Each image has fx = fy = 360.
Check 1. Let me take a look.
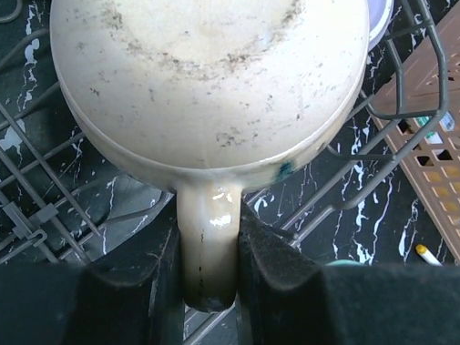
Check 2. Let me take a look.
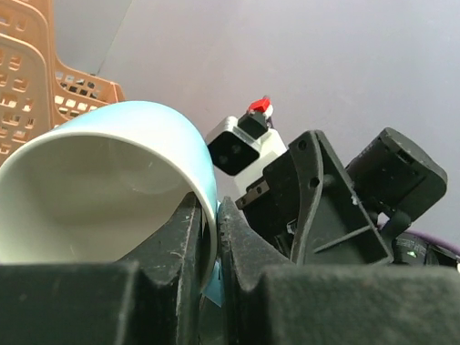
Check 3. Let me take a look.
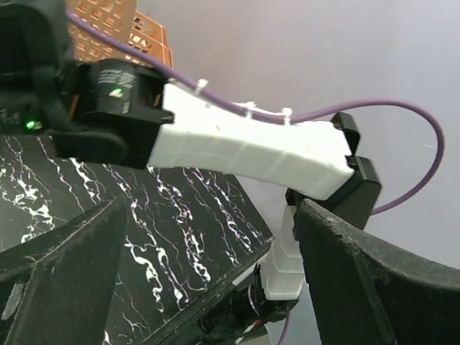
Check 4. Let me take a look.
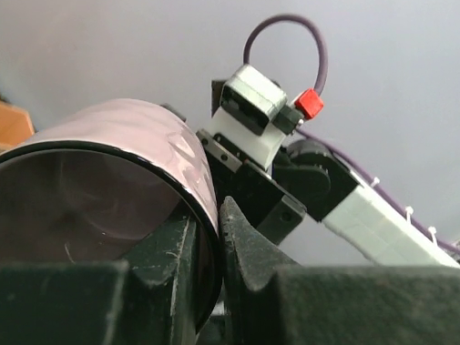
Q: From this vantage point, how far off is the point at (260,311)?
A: 4.8 centimetres
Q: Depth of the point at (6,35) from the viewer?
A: 65.0 centimetres
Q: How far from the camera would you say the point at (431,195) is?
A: 63.8 centimetres
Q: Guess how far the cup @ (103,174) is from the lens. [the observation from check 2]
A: 18.0 centimetres
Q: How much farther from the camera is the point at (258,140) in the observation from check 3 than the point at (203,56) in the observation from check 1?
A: 19.8 centimetres
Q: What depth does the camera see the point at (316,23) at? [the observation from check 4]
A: 58.1 centimetres
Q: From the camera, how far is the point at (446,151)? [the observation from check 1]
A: 33.3 centimetres
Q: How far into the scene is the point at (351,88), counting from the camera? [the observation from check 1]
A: 10.2 centimetres
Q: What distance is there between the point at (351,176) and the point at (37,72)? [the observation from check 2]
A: 29.7 centimetres
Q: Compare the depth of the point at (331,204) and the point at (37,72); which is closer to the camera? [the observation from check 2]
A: the point at (331,204)
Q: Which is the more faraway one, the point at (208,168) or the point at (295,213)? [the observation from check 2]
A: the point at (295,213)
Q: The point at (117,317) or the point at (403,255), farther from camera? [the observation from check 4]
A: the point at (403,255)
